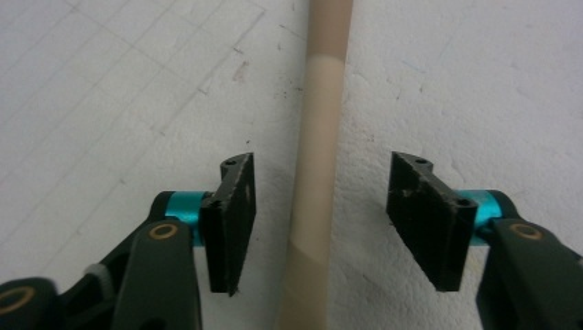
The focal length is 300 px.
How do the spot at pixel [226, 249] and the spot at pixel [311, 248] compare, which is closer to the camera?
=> The spot at pixel [226, 249]
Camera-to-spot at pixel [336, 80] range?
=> Approximately 118 mm
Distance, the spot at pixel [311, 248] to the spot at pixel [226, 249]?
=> Approximately 32 mm
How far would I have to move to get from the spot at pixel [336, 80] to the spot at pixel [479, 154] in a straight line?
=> Approximately 61 mm
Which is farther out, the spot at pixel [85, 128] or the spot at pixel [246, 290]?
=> The spot at pixel [85, 128]
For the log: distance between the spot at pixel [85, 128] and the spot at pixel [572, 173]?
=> Approximately 190 mm
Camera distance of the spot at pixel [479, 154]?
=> Approximately 113 mm
